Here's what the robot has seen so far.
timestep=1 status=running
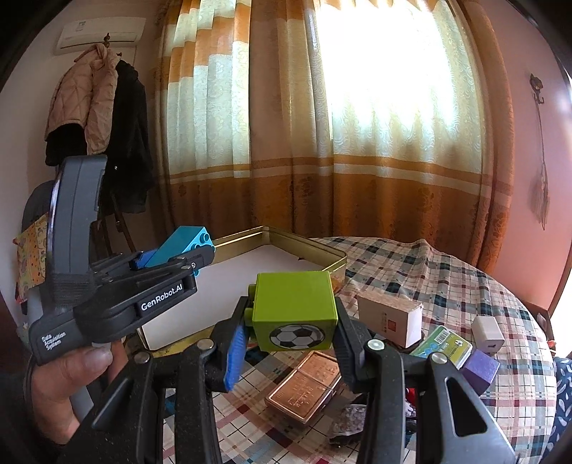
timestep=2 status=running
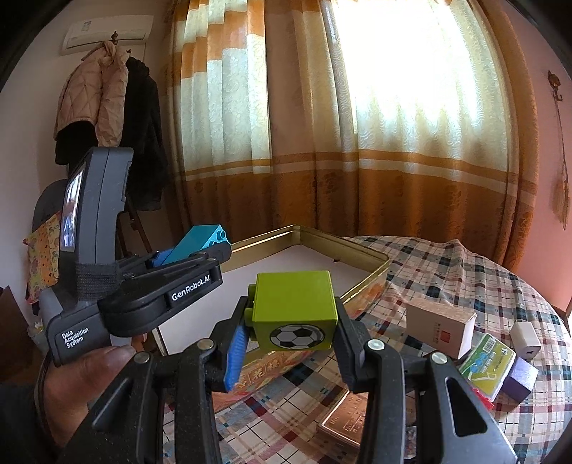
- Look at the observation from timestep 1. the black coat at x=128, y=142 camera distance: 0.84 m
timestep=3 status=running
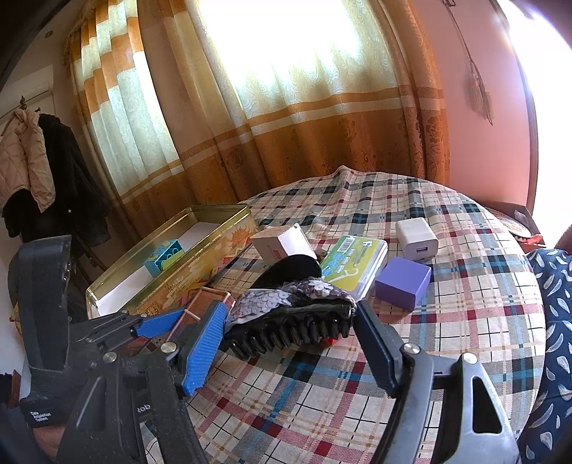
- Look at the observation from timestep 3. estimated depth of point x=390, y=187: 0.33 m
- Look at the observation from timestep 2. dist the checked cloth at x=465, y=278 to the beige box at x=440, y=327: 0.19 m
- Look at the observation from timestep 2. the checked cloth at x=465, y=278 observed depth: 0.28 m
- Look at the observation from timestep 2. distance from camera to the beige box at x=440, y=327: 0.16 m
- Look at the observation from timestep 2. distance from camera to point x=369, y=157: 0.63 m
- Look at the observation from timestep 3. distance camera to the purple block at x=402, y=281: 0.16 m
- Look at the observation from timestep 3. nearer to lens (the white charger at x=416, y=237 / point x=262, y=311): Point x=262, y=311
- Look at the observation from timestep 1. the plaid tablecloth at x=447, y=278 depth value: 0.30 m
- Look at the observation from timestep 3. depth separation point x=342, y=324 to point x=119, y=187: 1.02 m
